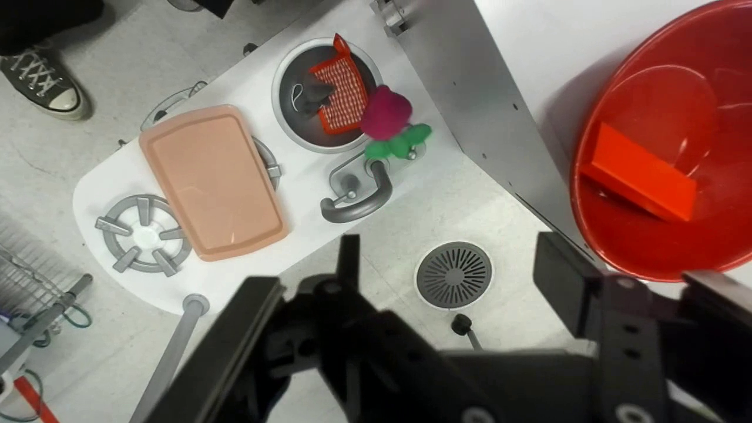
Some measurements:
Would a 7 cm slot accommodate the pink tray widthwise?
no
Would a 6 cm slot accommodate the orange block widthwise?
yes
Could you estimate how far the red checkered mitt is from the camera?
That's 64.2 cm.
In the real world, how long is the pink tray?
close to 22.7 cm
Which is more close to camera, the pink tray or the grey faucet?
The grey faucet, it seems.
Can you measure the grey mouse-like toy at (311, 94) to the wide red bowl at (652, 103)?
About 47.4 cm apart.
